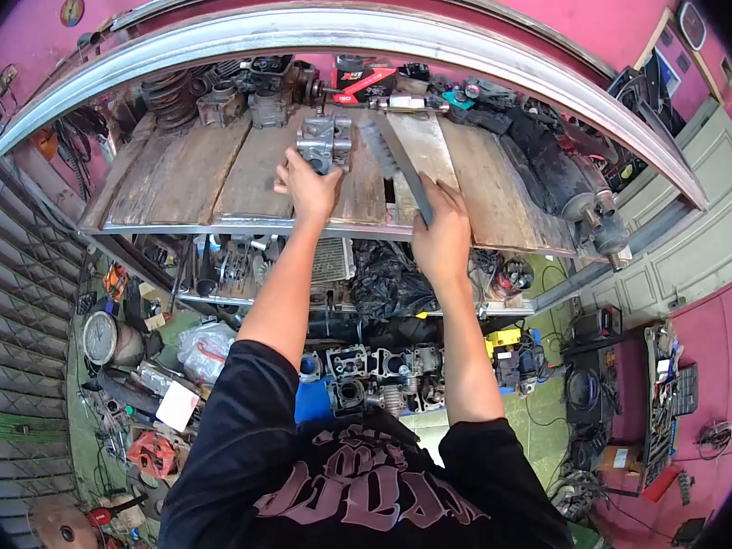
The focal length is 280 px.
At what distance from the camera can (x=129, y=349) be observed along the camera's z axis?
3.846 feet

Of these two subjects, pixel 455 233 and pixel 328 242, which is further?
pixel 328 242

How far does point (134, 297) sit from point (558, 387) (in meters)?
2.880

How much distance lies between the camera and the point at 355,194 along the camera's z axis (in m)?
0.550

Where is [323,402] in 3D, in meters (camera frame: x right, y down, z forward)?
(-0.139, 0.433, 0.877)

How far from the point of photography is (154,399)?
884 millimetres

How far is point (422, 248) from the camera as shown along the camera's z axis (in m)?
0.353

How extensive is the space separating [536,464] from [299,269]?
1.836 meters

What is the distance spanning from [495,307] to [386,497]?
1041 mm

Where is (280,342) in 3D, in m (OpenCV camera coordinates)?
(-0.104, 0.083, 0.328)

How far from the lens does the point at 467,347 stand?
34.9 cm

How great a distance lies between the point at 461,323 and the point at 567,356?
70.09 inches

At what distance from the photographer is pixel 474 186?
0.603 meters

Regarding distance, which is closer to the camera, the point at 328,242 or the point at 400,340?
the point at 328,242

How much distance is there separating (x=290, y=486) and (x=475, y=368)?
10.83 inches

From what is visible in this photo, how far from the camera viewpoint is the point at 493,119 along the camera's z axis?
2.191ft

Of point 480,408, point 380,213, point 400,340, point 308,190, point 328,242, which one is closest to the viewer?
point 480,408

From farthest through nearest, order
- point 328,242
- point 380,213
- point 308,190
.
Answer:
point 328,242
point 380,213
point 308,190

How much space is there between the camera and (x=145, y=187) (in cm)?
49.7

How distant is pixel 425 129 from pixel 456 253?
0.478 metres

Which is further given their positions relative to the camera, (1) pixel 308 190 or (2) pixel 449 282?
(1) pixel 308 190

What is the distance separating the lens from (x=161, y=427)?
81.7 centimetres

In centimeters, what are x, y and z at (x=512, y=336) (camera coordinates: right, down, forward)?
(57.4, 24.1, 97.8)
